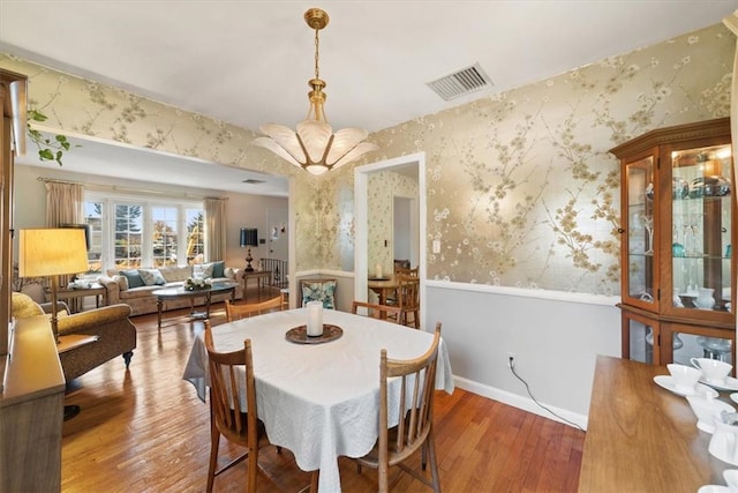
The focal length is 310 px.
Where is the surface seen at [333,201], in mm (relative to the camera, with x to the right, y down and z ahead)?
(-430, -549, 3785)

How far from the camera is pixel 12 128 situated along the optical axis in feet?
4.15

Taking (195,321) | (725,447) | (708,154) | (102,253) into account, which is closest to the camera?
(725,447)

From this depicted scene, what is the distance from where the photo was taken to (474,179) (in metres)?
2.62

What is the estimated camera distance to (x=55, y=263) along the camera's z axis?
2.01 m

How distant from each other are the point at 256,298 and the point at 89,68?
544cm

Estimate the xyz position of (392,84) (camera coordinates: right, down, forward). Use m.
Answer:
(0.18, -1.24, 2.38)

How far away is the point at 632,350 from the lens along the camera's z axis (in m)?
1.88

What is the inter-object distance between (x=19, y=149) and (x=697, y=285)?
3.46 meters

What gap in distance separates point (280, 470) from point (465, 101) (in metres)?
2.97

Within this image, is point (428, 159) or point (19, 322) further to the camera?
point (428, 159)

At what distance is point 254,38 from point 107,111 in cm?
142

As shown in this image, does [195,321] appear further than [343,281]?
Yes

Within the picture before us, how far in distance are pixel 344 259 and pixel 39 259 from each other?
2.50 meters

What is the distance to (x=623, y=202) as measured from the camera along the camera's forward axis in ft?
6.12

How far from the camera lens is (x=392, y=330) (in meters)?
1.89

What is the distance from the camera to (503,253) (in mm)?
2477

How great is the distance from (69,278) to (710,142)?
7.57 metres

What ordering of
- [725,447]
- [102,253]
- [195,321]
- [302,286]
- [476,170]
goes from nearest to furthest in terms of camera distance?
1. [725,447]
2. [476,170]
3. [302,286]
4. [195,321]
5. [102,253]

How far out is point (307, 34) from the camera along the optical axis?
1.80m

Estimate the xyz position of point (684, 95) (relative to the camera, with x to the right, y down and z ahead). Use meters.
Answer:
(1.84, -0.88, 1.81)

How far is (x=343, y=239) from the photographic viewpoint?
146 inches

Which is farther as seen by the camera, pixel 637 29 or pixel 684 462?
pixel 637 29
